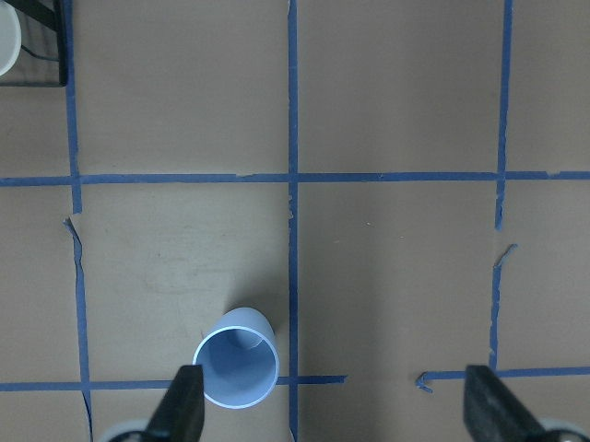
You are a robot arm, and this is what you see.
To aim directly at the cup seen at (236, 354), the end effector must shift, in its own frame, down.
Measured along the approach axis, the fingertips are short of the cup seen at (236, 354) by 31.0cm.
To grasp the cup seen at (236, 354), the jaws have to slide left.
